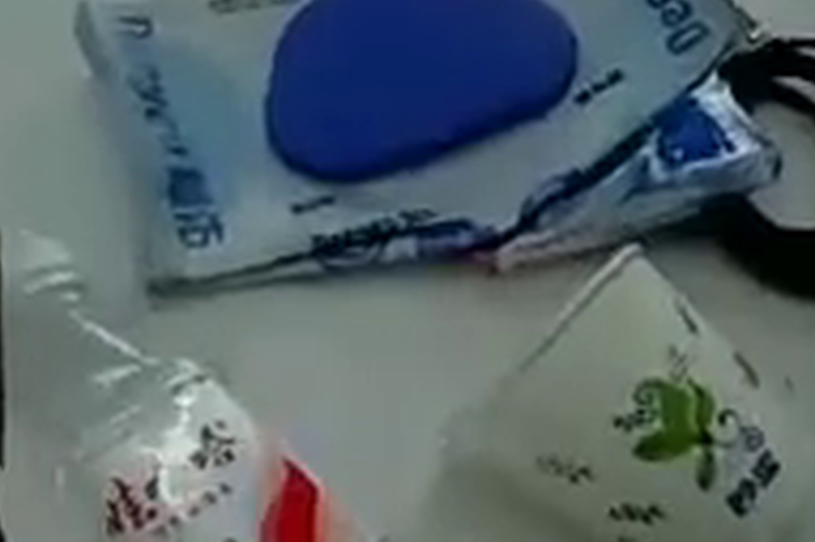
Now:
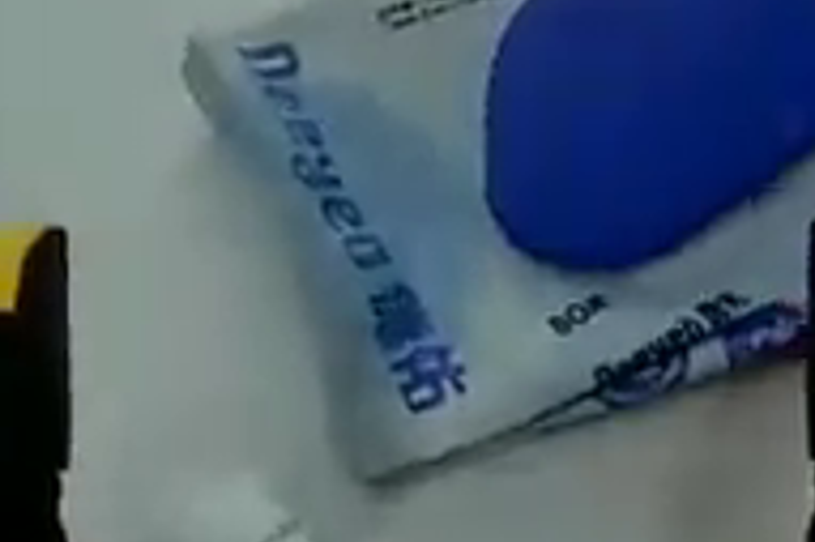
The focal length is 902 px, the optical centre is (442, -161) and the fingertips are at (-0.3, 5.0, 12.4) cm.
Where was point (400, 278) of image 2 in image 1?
[194, 166]
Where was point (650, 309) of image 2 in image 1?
[364, 208]
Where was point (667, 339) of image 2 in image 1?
[370, 228]
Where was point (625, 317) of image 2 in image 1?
[344, 211]
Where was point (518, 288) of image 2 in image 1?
[275, 183]
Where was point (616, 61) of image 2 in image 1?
[371, 46]
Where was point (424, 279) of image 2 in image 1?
[211, 169]
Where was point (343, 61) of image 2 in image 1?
[182, 30]
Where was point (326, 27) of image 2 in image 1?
[174, 8]
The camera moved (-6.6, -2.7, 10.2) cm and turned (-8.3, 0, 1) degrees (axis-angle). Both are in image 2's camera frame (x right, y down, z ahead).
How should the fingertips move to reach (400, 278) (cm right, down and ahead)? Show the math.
Same point in image 1: (194, 166)
Lens distortion: large, but it has little effect on this depth
Corrected for the turn = (194, 166) rotated by (8.3, 0, -1) degrees = (208, 29)
Disparity in y = 29 - 278 = -249 px
Pixels from centre = 29 - (-161) = 190 px
Depth = (focal length * move down - pixels from centre * move ahead) / disparity = (902 * (-2.7) - 190 * 10.2) / (-249) = (-2435.4 - 1938) / (-249) = -4373.4 / (-249) = 17.6 cm
Right of the camera: about -0.9 cm
Down from the camera: about 9.4 cm
From the fingertips = (right, down, depth) - fingertips = (-0.9, 9.4, 17.6) - (-0.3, 5.0, 12.4) = (-0.6, 4.4, 5.2) cm
Is that point where the fingertips would close? no
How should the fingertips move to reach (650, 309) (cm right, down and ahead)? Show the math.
Same point in image 1: (364, 208)
Lens distortion: too large to triangulate
Estimated depth: about 17.3 cm
Right of the camera: about 4.5 cm
Down from the camera: about 10.2 cm
From the fingertips = (right, down, depth) - fingertips = (4.5, 10.2, 17.3) - (-0.3, 5.0, 12.4) = (4.8, 5.2, 4.9) cm
Is that point where the fingertips would close? no
